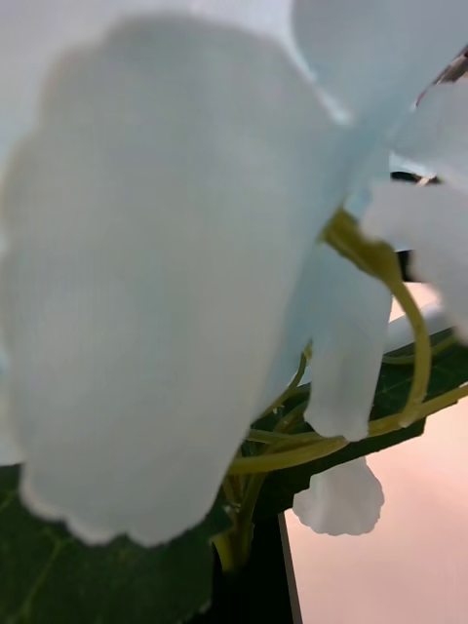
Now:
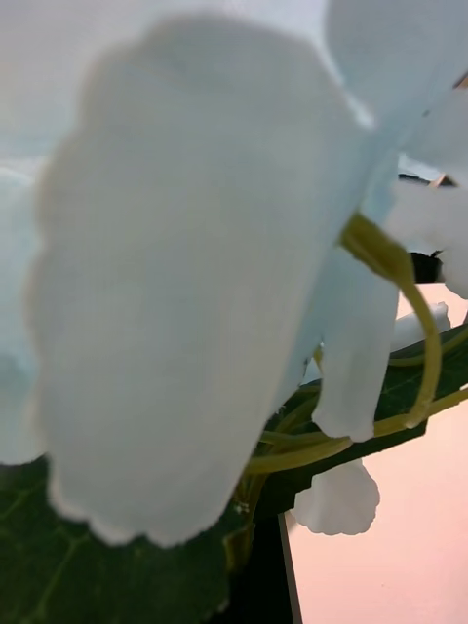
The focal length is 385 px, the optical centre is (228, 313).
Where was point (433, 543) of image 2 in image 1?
[393, 522]
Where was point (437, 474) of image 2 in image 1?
[401, 460]
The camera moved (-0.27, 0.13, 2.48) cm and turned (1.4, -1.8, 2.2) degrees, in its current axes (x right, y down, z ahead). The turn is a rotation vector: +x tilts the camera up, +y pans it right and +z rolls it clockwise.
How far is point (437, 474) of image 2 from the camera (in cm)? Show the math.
Match in image 1: (401, 460)
Lens distortion: small
With the camera's turn undone = (401, 460) rotated by (-1.4, 1.8, -2.2) degrees = (423, 466)
Parallax in x = 423 - 437 = -14 px
Pixels from centre = 423 - 228 = 195 px
Depth = (focal length * move right - pixels from centre * move ahead) / parallax = (385 * (-0.27) - 195 * 2.48) / (-14) = (-103.95 - 483.6) / (-14) = -587.55 / (-14) = 42.0 cm
